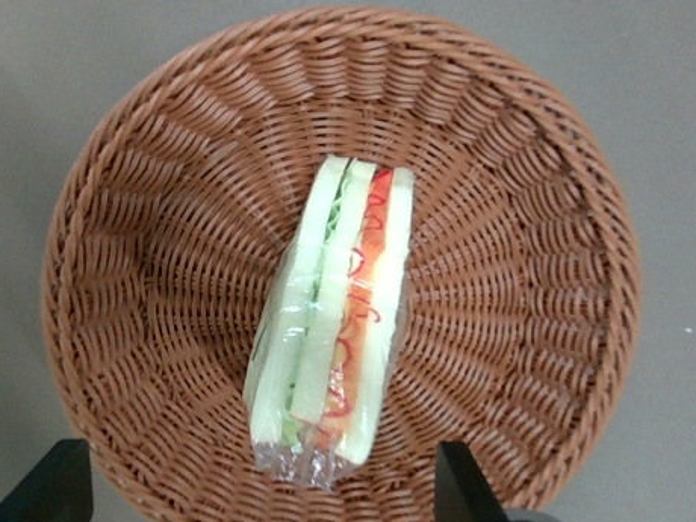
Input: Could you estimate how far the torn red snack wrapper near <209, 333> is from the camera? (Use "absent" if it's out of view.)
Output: absent
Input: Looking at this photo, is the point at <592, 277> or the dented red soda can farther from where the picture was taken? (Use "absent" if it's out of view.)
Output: absent
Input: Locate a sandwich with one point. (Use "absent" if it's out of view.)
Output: <329, 323>
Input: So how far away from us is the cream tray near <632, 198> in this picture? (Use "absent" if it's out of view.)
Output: absent
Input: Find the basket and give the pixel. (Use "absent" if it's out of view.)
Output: <158, 239>
